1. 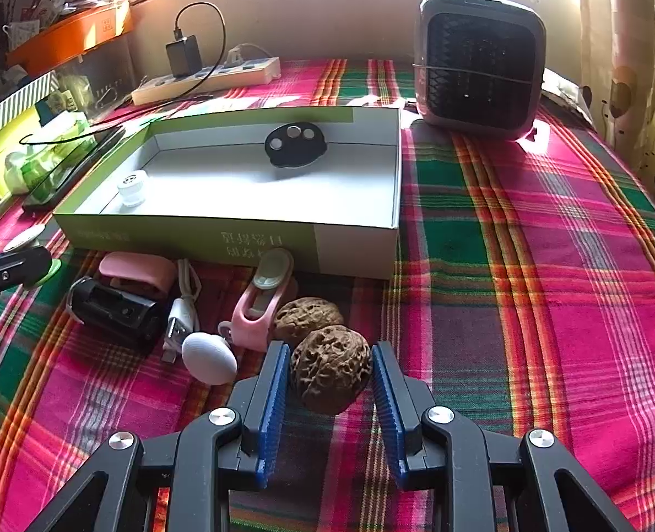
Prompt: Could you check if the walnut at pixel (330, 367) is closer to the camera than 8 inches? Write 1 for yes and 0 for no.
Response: 1

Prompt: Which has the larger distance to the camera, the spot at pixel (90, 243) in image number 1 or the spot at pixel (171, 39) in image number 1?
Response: spot at pixel (171, 39) in image number 1

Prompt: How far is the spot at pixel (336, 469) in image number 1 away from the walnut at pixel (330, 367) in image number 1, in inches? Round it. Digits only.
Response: 2

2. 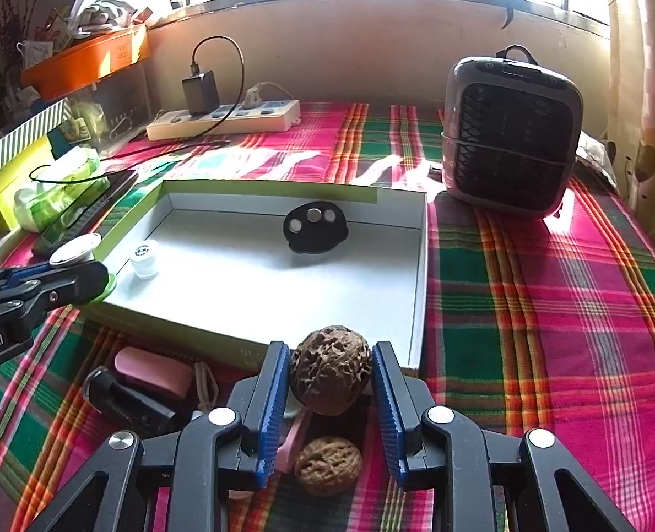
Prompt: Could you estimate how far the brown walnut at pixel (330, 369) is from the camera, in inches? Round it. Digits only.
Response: 4

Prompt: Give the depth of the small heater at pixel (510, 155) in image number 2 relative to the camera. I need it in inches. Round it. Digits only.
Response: 9

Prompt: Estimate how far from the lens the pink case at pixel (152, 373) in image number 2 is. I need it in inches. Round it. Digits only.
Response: 6

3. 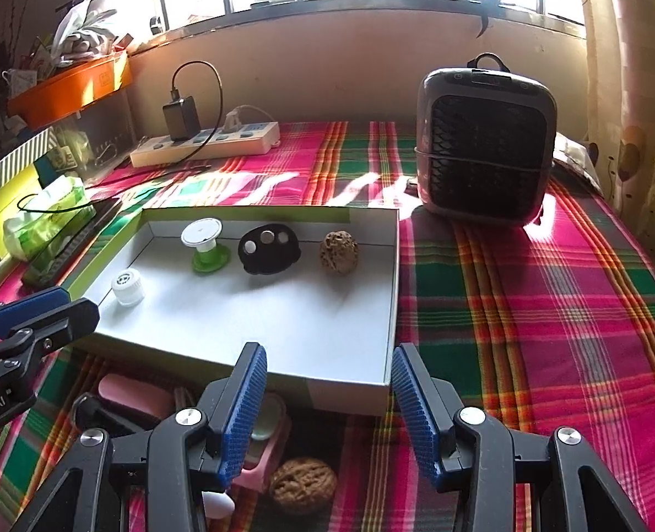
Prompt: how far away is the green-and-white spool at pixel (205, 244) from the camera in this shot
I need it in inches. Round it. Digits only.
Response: 10

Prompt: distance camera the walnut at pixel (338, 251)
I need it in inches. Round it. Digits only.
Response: 9

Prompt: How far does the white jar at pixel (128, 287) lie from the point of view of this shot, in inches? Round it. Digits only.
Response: 9

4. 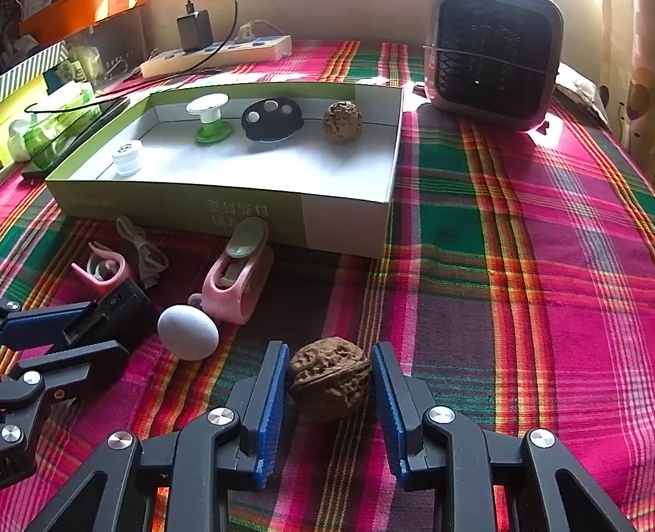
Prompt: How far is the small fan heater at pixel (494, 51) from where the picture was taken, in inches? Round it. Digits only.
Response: 8

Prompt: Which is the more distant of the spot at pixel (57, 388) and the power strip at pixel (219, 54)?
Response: power strip at pixel (219, 54)

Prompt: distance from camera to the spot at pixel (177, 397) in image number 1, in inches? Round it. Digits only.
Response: 5

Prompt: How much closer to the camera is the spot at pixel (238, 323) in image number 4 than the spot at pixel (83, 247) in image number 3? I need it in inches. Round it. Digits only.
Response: 7

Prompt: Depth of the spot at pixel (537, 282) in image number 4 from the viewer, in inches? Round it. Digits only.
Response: 6

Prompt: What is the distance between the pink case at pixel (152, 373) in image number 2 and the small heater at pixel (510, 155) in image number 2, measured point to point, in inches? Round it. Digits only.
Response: 11

